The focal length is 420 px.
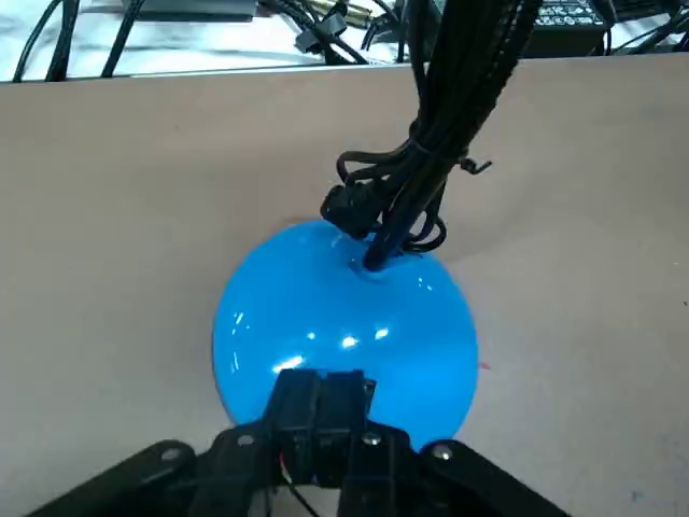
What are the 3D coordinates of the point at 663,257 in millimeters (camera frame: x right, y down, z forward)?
(230, -4, 301)

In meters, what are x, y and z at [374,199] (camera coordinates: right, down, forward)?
(0.011, -0.027, 0.181)

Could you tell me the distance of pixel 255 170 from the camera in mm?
256

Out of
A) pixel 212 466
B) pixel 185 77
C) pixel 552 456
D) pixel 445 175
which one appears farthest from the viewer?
pixel 185 77

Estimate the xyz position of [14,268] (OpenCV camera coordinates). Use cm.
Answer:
(-16.3, 0.3, 20.1)

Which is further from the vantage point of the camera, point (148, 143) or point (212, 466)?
point (148, 143)

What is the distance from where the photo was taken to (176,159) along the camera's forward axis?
0.247 metres

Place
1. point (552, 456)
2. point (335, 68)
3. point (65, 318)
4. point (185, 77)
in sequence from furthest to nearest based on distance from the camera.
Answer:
1. point (335, 68)
2. point (185, 77)
3. point (552, 456)
4. point (65, 318)

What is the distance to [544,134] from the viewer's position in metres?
0.331

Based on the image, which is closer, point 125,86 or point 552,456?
point 552,456

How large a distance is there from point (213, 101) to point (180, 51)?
6.0 centimetres

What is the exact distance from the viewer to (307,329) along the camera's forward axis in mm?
213

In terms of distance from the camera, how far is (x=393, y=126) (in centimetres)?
29.8

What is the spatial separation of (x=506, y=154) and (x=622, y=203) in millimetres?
99

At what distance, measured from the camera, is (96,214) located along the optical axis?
0.222m

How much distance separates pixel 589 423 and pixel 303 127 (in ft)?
0.820

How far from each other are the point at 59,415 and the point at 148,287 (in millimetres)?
67

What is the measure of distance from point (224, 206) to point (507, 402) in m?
0.193

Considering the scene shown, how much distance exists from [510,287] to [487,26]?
0.182m

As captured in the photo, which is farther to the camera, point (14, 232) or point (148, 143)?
point (148, 143)

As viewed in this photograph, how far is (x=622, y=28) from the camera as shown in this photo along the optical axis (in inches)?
17.70

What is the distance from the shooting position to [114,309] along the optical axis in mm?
203

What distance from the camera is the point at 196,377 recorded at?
19.8cm
